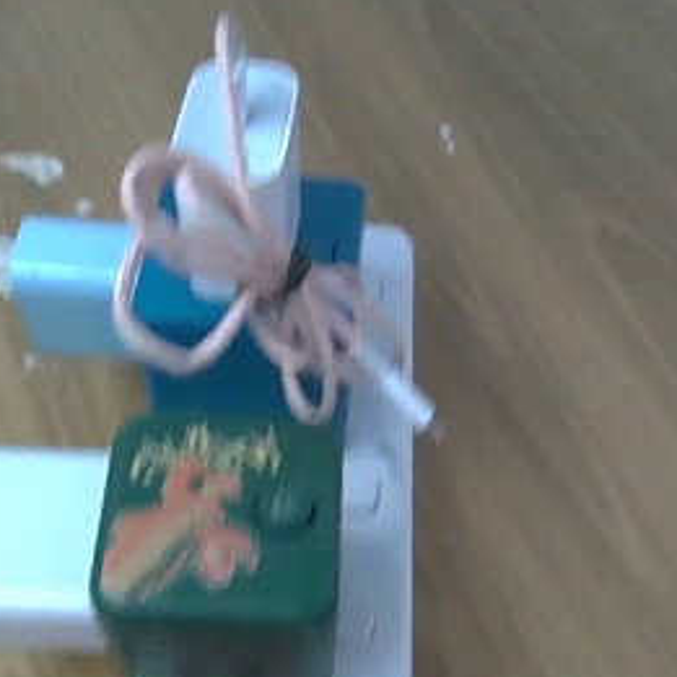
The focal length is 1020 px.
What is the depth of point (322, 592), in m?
0.228
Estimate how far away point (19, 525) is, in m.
0.257
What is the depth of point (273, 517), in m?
0.235
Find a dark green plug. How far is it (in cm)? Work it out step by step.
Location: (213, 571)
Endpoints: (98, 548), (339, 560)
Size in pixels = √((339 − 98)² + (560 − 548)²) = 241 px
Physical size ≈ 5.5 cm
Depth = focal length × physical size ÷ size in pixels = 1020 × 5.5 ÷ 241 = 23.3 cm
